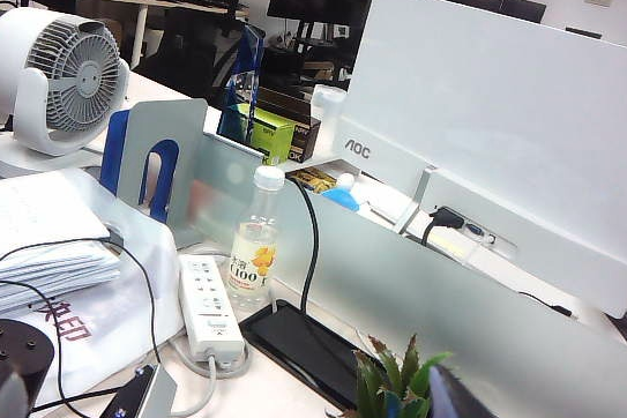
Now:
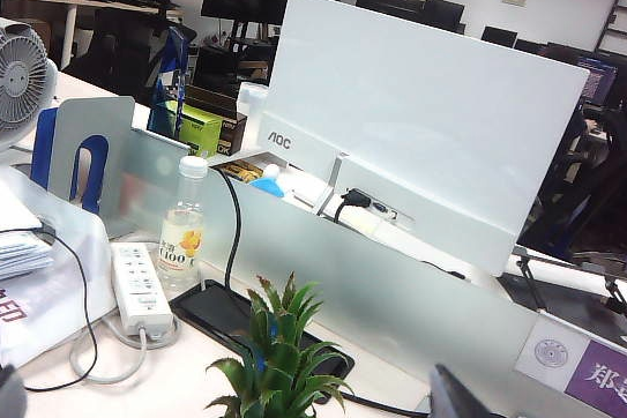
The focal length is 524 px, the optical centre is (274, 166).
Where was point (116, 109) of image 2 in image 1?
[188, 112]
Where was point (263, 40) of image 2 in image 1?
[328, 41]
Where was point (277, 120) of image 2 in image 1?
[356, 127]
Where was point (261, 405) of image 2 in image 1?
out of view
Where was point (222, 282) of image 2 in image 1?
[296, 304]
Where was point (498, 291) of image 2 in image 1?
[610, 332]
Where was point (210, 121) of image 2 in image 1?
[283, 126]
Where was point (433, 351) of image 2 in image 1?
[541, 403]
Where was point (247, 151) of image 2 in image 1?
[320, 158]
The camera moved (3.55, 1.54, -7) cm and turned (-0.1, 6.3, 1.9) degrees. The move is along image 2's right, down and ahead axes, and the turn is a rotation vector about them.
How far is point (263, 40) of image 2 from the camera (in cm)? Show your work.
In image 1: (328, 41)
Lens distortion: small
With the camera's turn undone = (328, 41) rotated by (0.1, -6.3, -1.9) degrees = (266, 40)
Shift in x = 266 − 263 = 3 px, too small to triangulate
Estimated depth ≈ 560.1 cm
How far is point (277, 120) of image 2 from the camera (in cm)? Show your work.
In image 1: (356, 127)
Lens distortion: small
With the camera's turn undone = (356, 127) rotated by (0.1, -6.3, -1.9) degrees = (296, 125)
Shift in x = 296 − 277 = 19 px
Pixels from centre = 296 − 274 = 22 px
Depth = (focal length × move right − pixels from centre × move ahead) / shift = (524 × 3.55 − 22 × (-7)) / 19 = (1860.2 − (-154)) / 19 = 2014.2 / 19 = 106.0 cm
